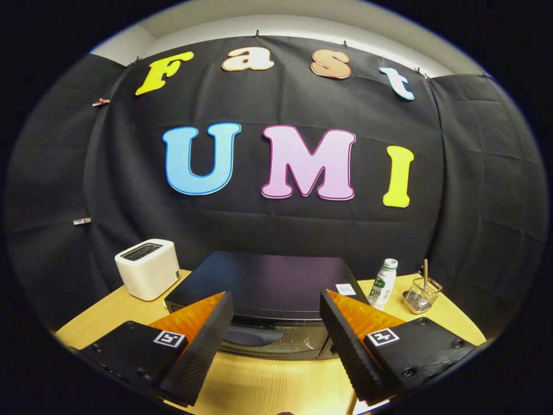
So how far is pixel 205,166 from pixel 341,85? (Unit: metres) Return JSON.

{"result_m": 0.731}

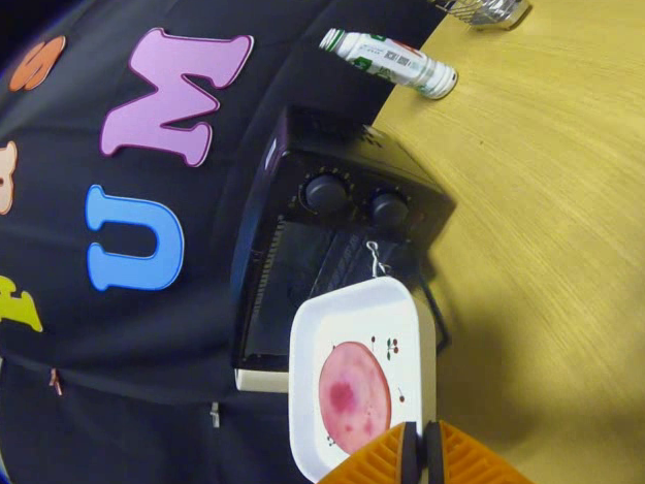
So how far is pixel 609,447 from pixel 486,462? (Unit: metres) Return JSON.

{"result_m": 0.133}

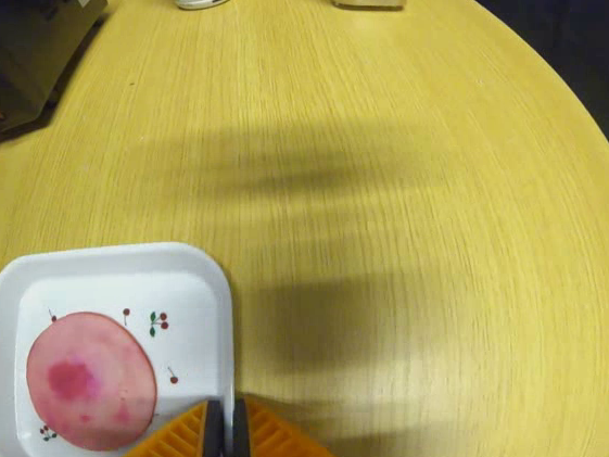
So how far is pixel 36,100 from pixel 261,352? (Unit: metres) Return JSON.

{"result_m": 0.267}

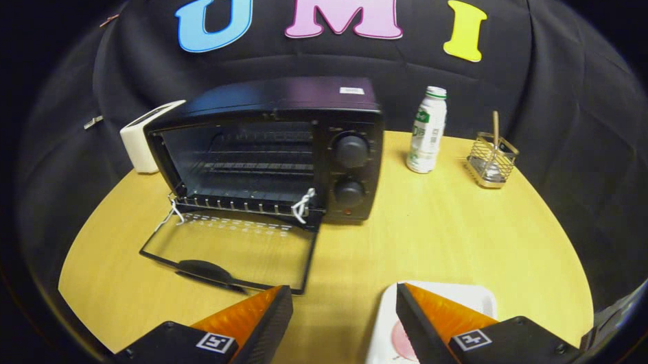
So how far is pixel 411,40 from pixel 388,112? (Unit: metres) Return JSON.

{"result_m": 0.310}

